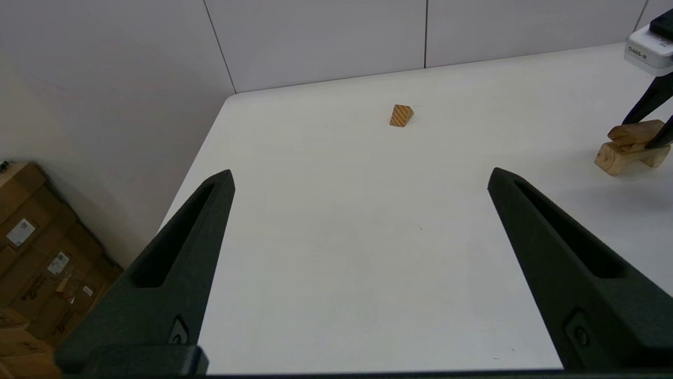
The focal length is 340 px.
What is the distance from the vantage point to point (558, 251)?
86 millimetres

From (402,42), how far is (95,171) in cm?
81.7

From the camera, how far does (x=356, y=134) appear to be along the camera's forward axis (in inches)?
21.28

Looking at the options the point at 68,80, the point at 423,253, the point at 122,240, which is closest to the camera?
the point at 423,253

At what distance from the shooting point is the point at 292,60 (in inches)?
26.97

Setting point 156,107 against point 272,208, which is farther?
point 156,107

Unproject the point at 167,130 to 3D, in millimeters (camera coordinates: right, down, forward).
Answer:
(-406, -148, 788)

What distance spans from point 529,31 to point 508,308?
588 mm

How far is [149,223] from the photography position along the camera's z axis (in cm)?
100.3

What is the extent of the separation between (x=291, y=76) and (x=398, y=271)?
516 millimetres

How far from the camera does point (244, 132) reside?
0.590 meters

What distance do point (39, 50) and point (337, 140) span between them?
24.92 inches

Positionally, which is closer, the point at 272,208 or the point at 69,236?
the point at 272,208

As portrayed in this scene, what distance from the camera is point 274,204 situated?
43.8 cm

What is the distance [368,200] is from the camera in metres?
0.422

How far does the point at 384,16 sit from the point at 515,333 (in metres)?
0.573

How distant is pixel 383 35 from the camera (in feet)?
2.145

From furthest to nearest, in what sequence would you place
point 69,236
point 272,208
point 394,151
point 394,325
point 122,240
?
1. point 122,240
2. point 69,236
3. point 394,151
4. point 272,208
5. point 394,325

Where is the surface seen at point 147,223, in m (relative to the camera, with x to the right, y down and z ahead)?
(-0.576, 0.088, 1.003)

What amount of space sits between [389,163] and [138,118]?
2.027 feet

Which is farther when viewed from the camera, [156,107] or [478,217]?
[156,107]

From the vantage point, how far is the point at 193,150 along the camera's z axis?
32.52 inches

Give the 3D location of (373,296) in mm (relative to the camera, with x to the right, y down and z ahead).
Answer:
(31, 97, 322)
